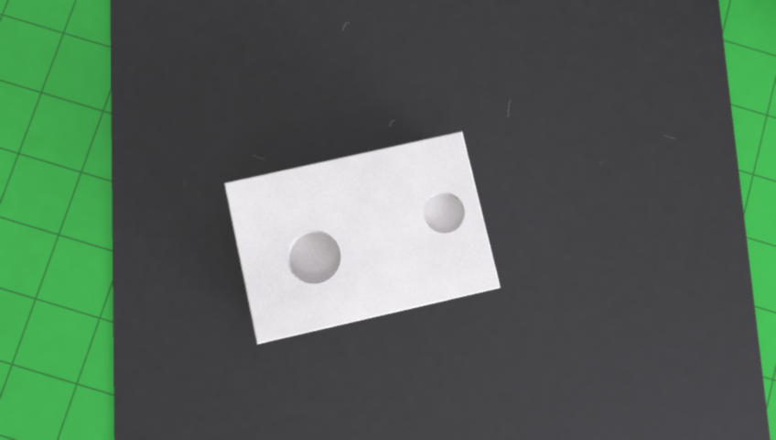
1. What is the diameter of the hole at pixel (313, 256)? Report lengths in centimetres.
2
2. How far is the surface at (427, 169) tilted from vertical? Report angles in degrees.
90
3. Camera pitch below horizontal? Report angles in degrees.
83
